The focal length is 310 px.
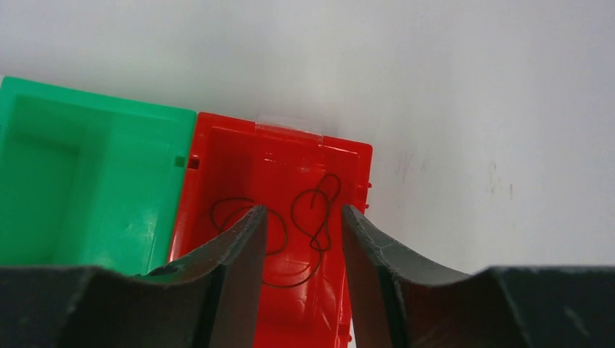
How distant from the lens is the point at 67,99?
0.20 metres

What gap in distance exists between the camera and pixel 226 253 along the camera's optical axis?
8.8 cm

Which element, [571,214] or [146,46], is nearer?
[146,46]

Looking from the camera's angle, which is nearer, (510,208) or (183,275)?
(183,275)

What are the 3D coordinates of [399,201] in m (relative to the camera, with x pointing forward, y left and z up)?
(0.293, -0.087, -0.024)

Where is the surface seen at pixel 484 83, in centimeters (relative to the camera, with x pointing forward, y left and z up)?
(31.4, -18.1, 9.3)

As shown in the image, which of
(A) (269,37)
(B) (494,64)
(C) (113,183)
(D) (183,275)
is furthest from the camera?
(B) (494,64)

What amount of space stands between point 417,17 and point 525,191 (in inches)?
8.01

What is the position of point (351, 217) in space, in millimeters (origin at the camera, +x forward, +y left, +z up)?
(123, -18, -17)

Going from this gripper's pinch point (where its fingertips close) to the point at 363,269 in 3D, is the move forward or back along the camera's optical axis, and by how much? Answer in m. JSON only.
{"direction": "back", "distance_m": 0.062}

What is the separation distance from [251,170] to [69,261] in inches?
6.56

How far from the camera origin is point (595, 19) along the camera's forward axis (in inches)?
13.19

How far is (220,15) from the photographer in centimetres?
29.5

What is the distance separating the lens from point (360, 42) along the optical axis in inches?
12.03

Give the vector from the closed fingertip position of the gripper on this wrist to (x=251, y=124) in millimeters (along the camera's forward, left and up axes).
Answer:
(57, 34, 50)

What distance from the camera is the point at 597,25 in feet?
1.10

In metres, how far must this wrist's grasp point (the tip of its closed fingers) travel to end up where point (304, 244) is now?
0.14

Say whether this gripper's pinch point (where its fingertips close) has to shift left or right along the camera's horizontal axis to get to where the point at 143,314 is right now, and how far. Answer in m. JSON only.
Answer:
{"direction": "left", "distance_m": 0.021}

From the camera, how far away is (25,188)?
0.691 feet

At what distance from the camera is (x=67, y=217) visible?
0.833 feet

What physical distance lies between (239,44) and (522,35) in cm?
29.1

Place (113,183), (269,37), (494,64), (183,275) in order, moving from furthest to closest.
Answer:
(494,64) → (269,37) → (113,183) → (183,275)

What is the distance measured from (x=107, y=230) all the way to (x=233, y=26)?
0.706 ft

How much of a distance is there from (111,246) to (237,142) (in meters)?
0.15

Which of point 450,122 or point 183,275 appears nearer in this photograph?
point 183,275

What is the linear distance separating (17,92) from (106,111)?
0.05m

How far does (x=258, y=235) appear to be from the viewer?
116 millimetres
